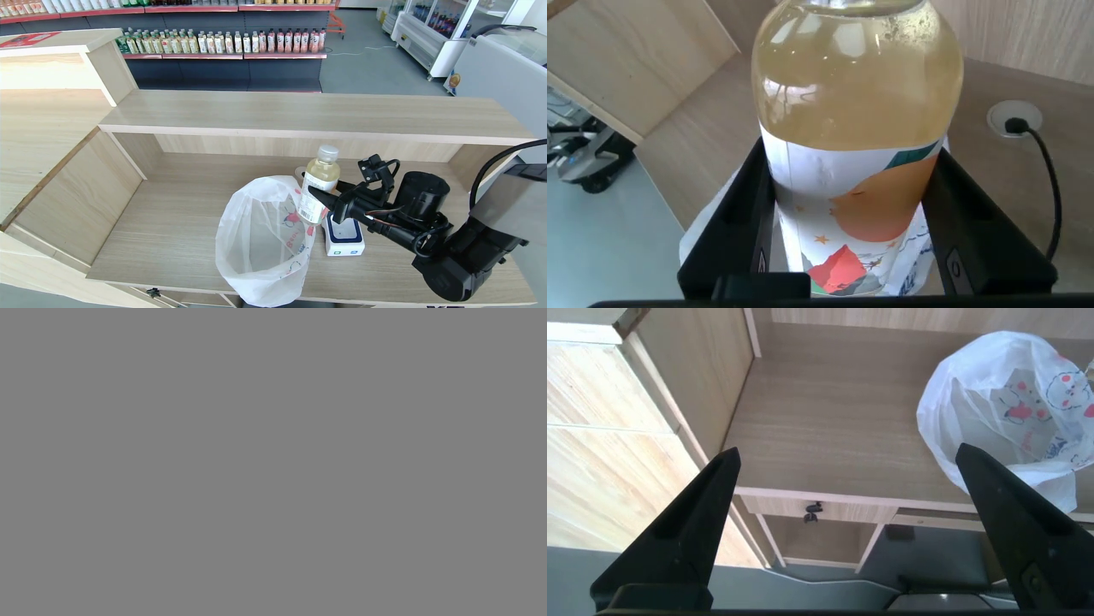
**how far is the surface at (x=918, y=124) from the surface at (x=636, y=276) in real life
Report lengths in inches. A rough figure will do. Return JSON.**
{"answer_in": 65}

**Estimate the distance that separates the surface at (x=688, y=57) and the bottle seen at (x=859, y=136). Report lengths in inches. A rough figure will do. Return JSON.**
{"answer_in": 25}

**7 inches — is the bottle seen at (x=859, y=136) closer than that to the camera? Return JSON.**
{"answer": true}

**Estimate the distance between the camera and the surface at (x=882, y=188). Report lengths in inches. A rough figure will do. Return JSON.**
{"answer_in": 3}

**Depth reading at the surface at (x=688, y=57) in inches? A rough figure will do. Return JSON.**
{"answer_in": 24}

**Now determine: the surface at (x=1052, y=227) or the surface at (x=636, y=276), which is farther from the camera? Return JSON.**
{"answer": "surface at (x=636, y=276)"}

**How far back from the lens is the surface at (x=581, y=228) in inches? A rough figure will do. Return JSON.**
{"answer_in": 64}

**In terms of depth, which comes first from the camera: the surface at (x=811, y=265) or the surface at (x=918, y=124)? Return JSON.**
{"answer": "surface at (x=918, y=124)"}

